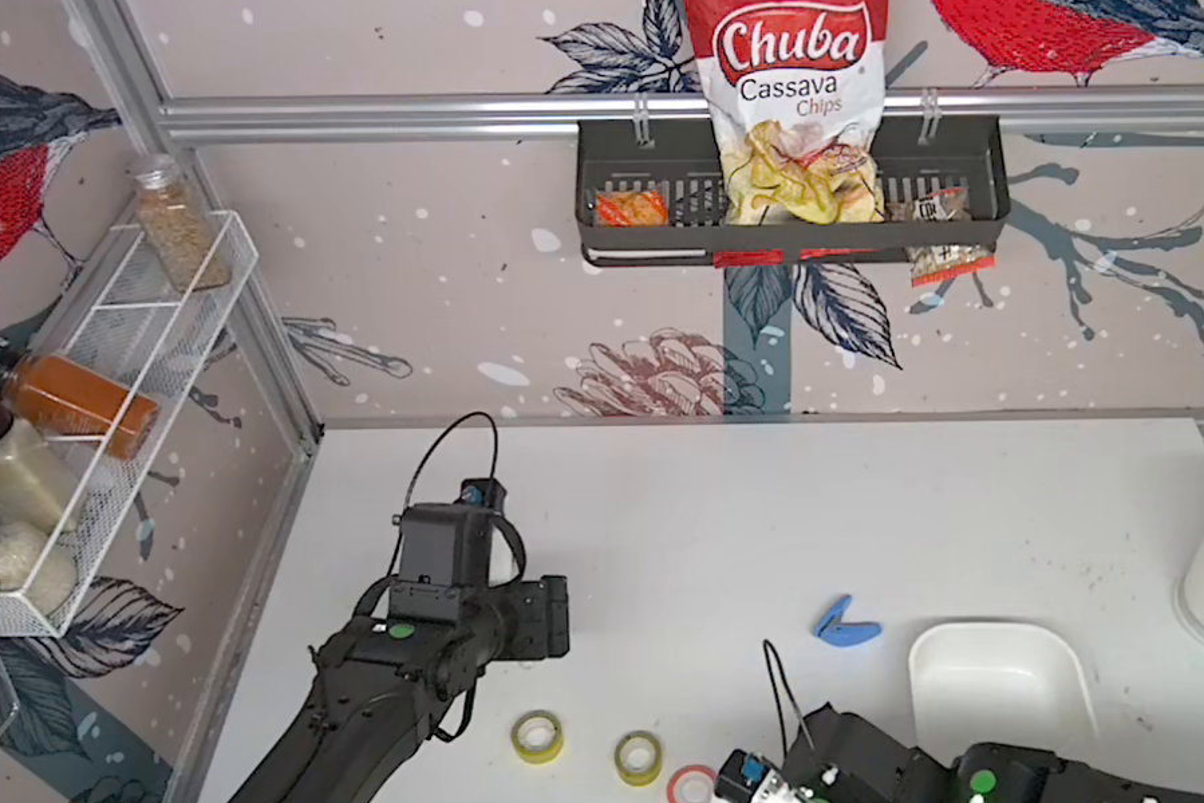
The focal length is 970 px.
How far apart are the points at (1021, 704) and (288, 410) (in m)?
0.929
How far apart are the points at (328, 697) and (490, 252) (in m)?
0.655
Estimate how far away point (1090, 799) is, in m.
0.540
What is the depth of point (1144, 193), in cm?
107.0
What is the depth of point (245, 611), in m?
1.117
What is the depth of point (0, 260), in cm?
77.8
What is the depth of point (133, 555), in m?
0.944
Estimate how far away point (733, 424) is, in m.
1.278
